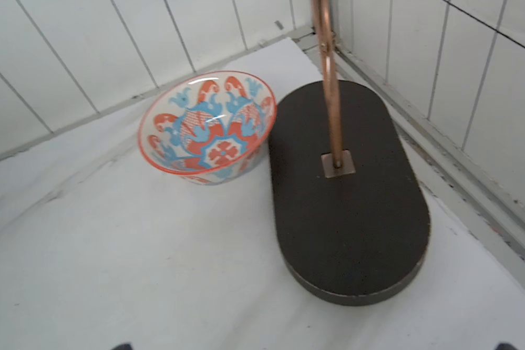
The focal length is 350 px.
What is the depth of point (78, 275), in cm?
29.6
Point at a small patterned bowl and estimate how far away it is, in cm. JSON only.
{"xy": [206, 126], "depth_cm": 36.7}
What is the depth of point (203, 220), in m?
0.316
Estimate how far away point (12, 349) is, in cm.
26.3
